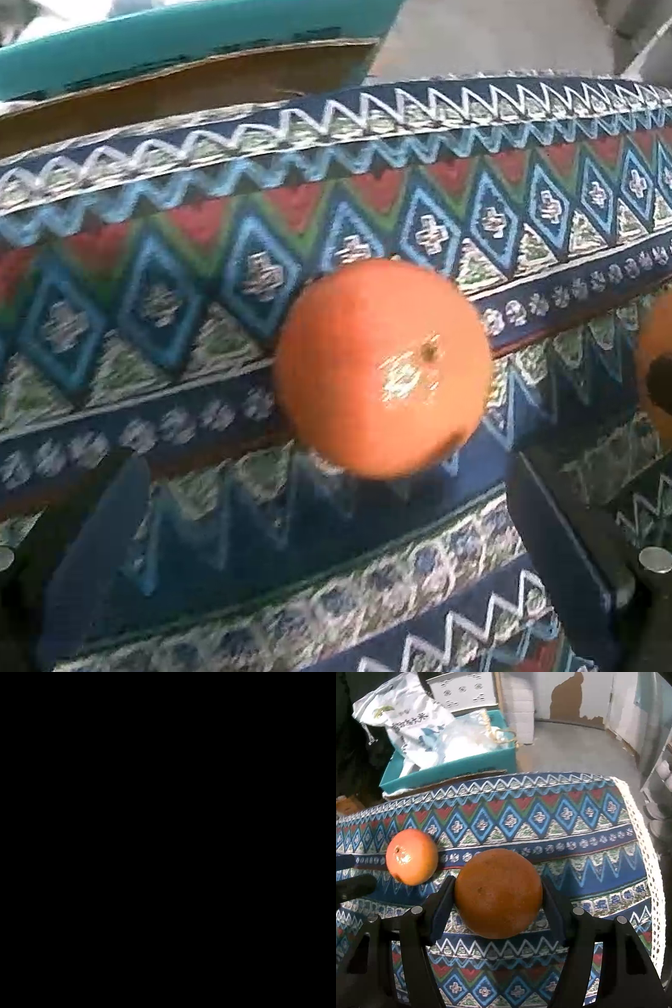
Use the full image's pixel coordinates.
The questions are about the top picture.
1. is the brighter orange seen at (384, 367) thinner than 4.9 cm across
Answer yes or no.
no
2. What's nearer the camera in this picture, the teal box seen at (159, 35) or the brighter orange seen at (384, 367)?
the brighter orange
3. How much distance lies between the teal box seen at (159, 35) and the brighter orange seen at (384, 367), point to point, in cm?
roughly 23.2 cm
